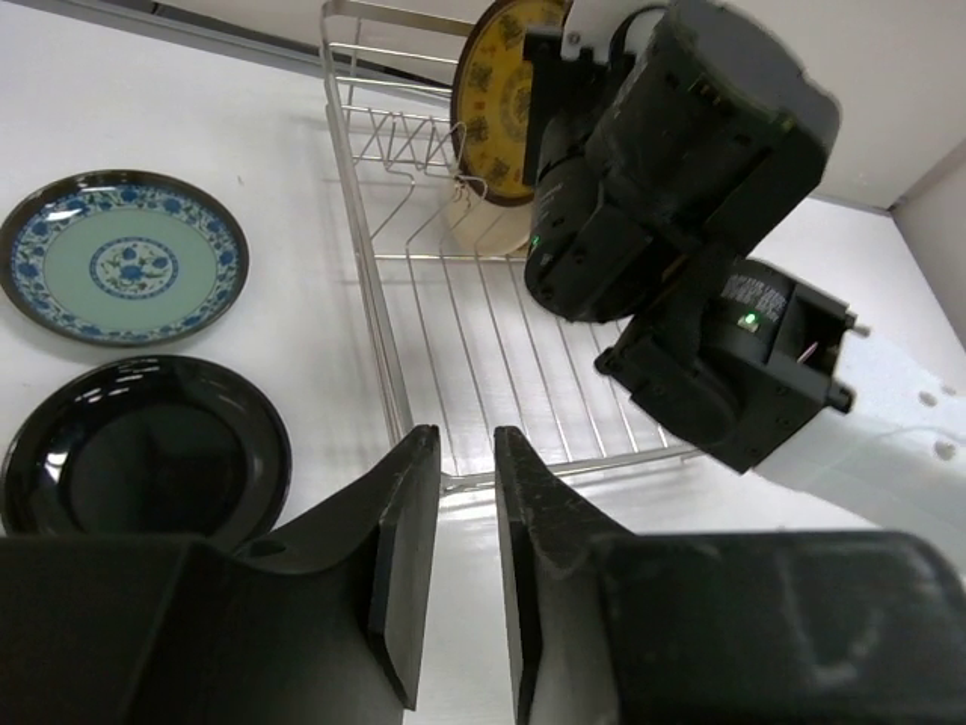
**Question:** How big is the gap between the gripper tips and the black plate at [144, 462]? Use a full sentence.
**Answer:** The gap between the jaw tips and the black plate at [144, 462] is about 28.6 centimetres.

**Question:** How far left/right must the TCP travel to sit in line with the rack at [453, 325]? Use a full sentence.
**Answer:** Taken left-right from the claw, the rack is located 2.1 centimetres left.

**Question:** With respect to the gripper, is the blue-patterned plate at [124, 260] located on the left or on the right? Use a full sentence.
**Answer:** Relative to my fingers, the blue-patterned plate at [124, 260] is on my left.

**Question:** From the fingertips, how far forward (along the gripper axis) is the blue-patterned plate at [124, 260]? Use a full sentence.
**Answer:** The fingertips would draw level with the blue-patterned plate at [124, 260] after a forward move of 23.5 centimetres.

